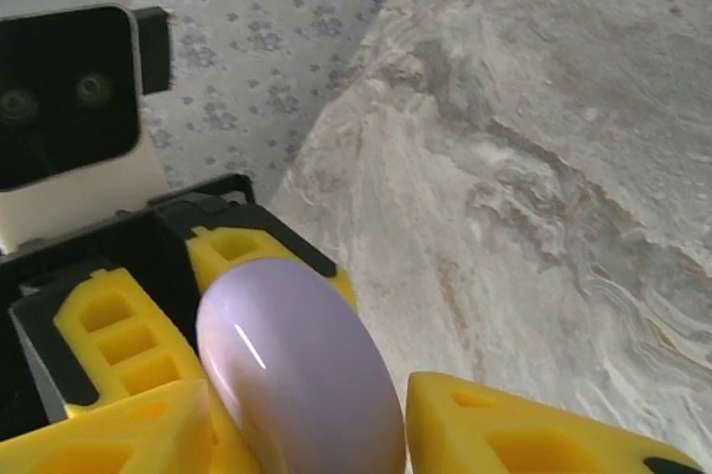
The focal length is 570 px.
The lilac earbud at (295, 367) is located 1.1 cm from the end effector's fingertips.
